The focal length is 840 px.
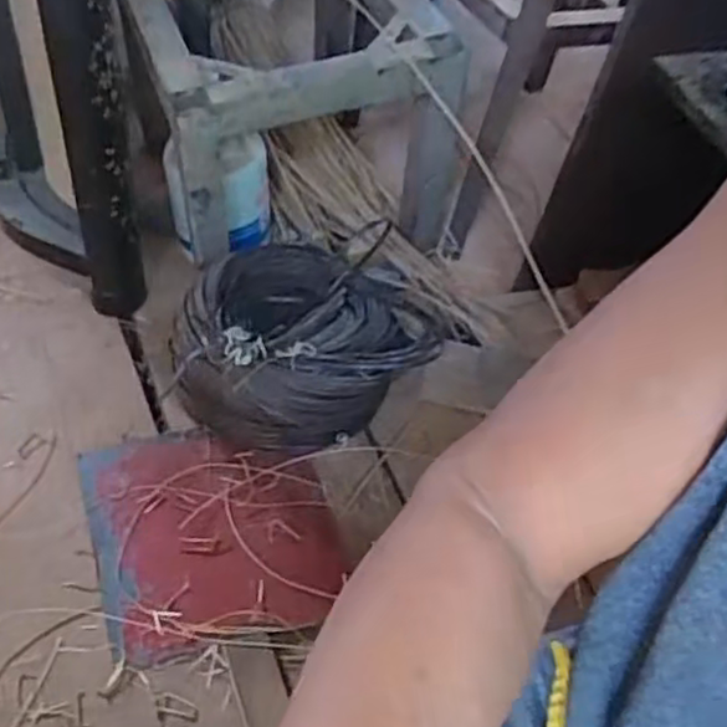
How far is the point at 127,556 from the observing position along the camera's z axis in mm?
991

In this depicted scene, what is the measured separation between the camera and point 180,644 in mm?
922

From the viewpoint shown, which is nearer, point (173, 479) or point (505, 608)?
point (505, 608)

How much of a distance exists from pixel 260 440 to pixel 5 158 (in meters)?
0.659

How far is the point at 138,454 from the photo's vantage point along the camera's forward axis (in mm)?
1097

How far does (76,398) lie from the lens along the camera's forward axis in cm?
115.2

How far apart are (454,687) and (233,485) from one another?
808 mm

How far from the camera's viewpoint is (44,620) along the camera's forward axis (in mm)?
915

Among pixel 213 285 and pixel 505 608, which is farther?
pixel 213 285

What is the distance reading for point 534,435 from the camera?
335mm

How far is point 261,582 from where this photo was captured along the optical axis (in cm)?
98.8

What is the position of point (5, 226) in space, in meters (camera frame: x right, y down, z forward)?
(-0.579, -0.218, 1.314)

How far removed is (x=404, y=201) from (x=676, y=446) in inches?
44.66

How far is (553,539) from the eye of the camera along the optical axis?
333 mm

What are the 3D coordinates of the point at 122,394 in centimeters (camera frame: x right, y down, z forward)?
(-34.7, 4.6, 116.3)

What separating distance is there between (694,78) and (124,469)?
0.834 m

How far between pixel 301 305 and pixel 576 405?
34.71 inches

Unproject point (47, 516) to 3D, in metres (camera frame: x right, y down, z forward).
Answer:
(-0.403, 0.195, 1.006)

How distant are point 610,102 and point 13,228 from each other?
88.6cm

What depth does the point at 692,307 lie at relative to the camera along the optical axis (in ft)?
0.966
